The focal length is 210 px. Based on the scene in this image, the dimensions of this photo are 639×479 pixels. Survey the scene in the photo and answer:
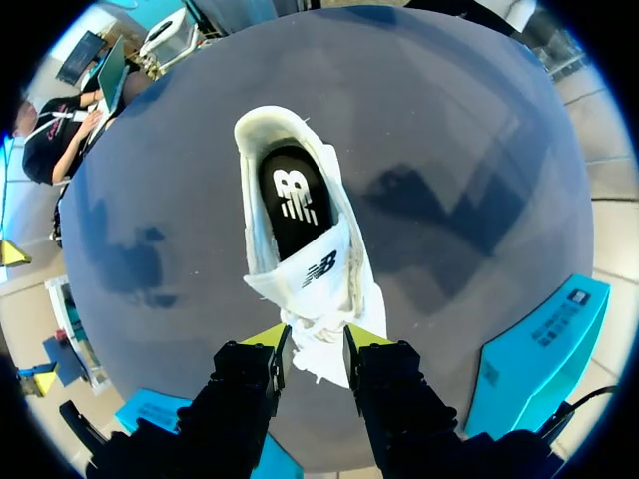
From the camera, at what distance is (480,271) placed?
0.735 feet

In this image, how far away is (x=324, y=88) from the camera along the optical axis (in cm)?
21.7

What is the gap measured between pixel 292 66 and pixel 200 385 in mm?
542

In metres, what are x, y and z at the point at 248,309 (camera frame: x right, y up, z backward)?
(-0.090, -0.085, -0.252)

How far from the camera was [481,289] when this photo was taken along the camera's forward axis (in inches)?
8.90

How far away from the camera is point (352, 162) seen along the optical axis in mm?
225

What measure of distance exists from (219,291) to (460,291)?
321 millimetres

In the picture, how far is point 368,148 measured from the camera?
0.728ft

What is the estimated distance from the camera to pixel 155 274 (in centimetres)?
26.1

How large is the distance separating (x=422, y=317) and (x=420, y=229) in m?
0.114

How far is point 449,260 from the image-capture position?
22.7 centimetres

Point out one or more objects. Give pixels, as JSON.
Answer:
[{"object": "shoe tongue", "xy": [321, 290]}]

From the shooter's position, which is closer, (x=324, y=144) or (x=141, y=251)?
(x=324, y=144)

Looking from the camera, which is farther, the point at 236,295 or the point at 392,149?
the point at 236,295

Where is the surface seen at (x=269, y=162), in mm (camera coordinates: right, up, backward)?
(-46, 77, -184)

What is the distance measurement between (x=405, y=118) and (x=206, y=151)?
0.863 feet

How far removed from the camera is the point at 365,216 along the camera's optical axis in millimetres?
230

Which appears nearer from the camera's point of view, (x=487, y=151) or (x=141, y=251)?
(x=487, y=151)
